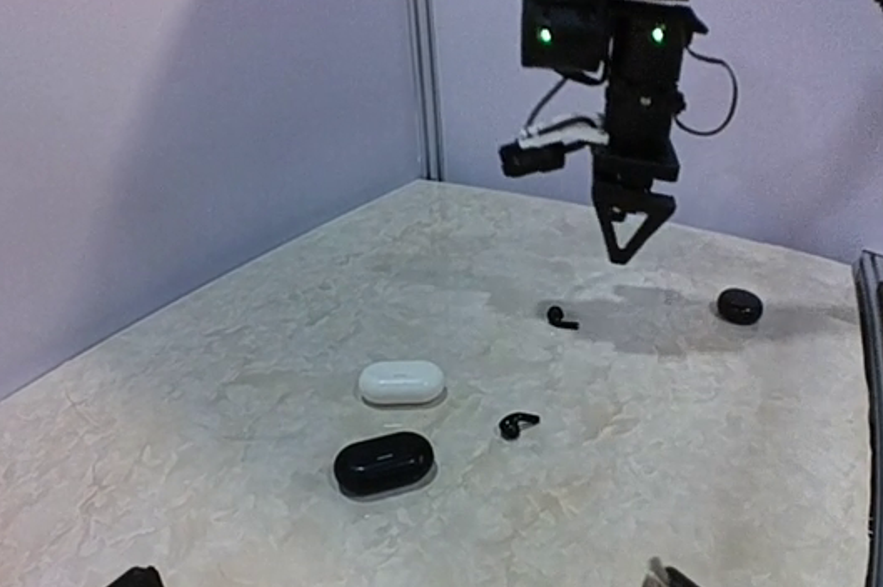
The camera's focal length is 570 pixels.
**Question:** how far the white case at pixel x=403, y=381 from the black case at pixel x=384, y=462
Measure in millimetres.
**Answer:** roughly 90 mm

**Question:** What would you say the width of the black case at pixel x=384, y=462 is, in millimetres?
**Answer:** roughly 39 mm

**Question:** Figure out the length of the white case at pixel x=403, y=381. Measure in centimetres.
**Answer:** roughly 6.9 cm

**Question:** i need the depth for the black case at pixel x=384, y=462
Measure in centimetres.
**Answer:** roughly 36.0 cm

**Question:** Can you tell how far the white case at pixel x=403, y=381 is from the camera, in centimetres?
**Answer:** roughly 43.7 cm

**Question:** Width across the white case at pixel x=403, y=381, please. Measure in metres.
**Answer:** roughly 0.037 m

